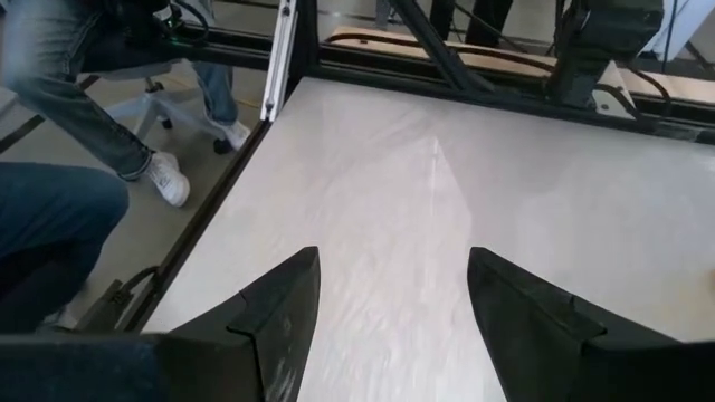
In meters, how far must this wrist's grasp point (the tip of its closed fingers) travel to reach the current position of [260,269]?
0.23

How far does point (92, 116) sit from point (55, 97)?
0.11 meters

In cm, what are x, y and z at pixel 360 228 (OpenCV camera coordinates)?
(-0.2, 2.5, 35.0)

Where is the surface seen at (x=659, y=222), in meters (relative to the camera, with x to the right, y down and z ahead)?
(0.311, 0.021, 0.371)

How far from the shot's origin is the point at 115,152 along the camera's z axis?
1.24m

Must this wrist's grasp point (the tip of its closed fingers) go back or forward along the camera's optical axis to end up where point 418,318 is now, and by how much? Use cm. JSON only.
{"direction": "forward", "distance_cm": 18.3}

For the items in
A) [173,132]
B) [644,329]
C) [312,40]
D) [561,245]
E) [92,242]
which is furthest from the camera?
[173,132]

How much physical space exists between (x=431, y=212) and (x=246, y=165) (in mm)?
206

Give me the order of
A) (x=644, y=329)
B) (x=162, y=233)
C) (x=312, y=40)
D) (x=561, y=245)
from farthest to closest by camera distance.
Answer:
1. (x=162, y=233)
2. (x=312, y=40)
3. (x=561, y=245)
4. (x=644, y=329)

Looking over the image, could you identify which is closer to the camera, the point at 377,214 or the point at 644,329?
the point at 644,329

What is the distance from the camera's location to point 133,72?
52.13 inches

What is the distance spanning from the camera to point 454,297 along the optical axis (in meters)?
0.31

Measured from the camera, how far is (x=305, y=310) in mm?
86

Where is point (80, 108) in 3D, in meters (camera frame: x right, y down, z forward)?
(-0.862, -0.288, 1.089)

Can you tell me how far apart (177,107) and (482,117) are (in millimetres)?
1523

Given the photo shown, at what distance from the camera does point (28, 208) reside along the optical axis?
1.846 feet

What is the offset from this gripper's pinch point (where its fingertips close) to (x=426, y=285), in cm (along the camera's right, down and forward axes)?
(4.5, 5.3, 20.4)

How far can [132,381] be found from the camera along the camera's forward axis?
34mm

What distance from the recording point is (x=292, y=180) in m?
0.39

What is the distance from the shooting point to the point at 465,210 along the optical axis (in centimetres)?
37.0

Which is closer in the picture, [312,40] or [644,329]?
[644,329]

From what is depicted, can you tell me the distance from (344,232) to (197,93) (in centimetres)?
164.7

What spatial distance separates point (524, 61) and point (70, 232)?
809 millimetres

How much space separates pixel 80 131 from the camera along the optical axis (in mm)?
1129

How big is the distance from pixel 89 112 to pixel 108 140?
11.3 cm

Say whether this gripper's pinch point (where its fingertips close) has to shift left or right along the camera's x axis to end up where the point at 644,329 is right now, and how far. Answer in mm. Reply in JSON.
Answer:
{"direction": "right", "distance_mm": 38}

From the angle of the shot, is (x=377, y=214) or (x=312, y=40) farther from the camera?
(x=312, y=40)
